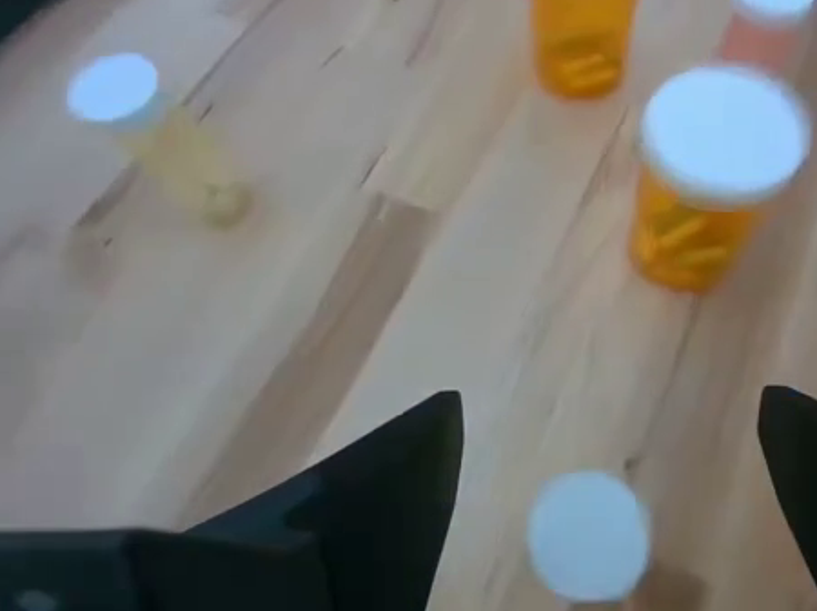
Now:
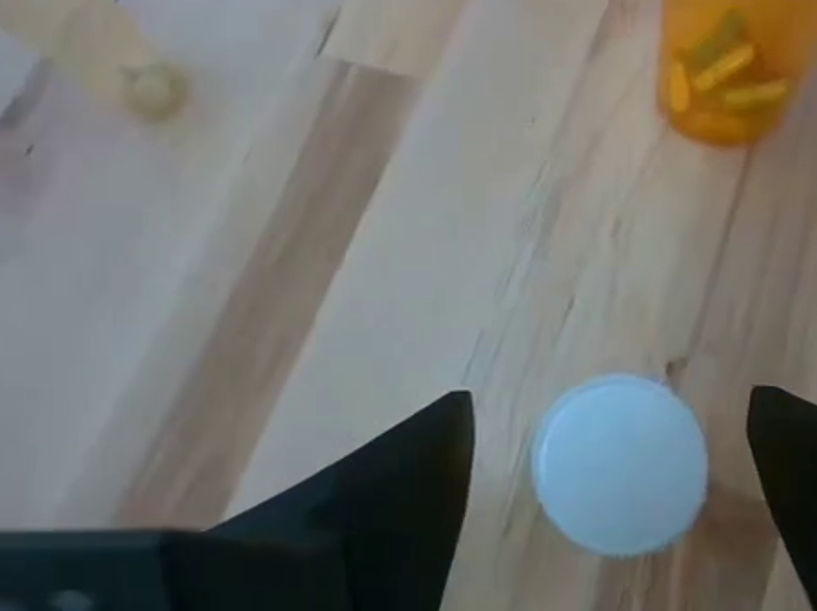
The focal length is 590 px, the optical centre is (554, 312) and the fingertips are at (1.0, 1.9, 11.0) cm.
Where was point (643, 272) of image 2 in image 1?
[610, 387]
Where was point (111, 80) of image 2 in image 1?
[197, 193]
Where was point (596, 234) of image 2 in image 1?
[574, 355]
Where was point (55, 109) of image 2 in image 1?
[134, 211]
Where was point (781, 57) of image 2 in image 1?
[724, 228]
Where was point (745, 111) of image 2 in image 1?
[695, 266]
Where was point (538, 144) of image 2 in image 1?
[533, 276]
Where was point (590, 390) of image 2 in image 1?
[565, 481]
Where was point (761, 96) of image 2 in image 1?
[708, 256]
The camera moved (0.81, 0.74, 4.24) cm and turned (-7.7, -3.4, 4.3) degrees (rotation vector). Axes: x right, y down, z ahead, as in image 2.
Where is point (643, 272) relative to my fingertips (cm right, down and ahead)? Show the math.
In image 1: (610, 387)
Lens distortion: small
Corrected for the turn = (610, 387) rotated by (7.7, 3.4, -4.3) degrees = (648, 302)
Disparity in y = 302 - 272 = 30 px
Pixels from centre = 302 - 312 = -10 px
Depth = (focal length * move down - pixels from centre * move ahead) / disparity = (590 * 0.74 - (-10) * 4.24) / 30 = (436.6 - (-42.4)) / 30 = 479 / 30 = 16.0 cm
Right of the camera = (x - centre x) * depth / focal length = (643 - 554) * 16.0 / 590 = 2.4 cm
Down from the camera = (y - centre y) * depth / focal length = (272 - 312) * 16.0 / 590 = -1.1 cm
Offset = (right, down, depth) - fingertips = (2.4, -1.1, 16.0) - (1.0, 1.9, 11.0) = (1.4, -3.0, 5.0) cm
If I closed now, would that point be between the fingertips? no
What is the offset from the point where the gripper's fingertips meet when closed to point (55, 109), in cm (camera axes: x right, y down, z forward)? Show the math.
In image 1: (134, 211)
Lens distortion: small
Corrected for the turn = (134, 211) rotated by (7.7, 3.4, -4.3) degrees = (165, 163)
Disparity in x = 165 - 55 = 110 px
Pixels from centre = 165 - 554 = -389 px
Depth = (focal length * move right - pixels from centre * move ahead) / disparity = (590 * 0.81 - (-389) * 4.24) / 110 = (477.9 - (-1649.36)) / 110 = 2127.26 / 110 = 19.3 cm
Right of the camera ~ -16.5 cm
Down from the camera ~ -6.8 cm
Offset = (right, down, depth) - fingertips = (-16.5, -6.8, 19.3) - (1.0, 1.9, 11.0) = (-17.5, -8.7, 8.3) cm
If I closed now, would that point be between the fingertips? no
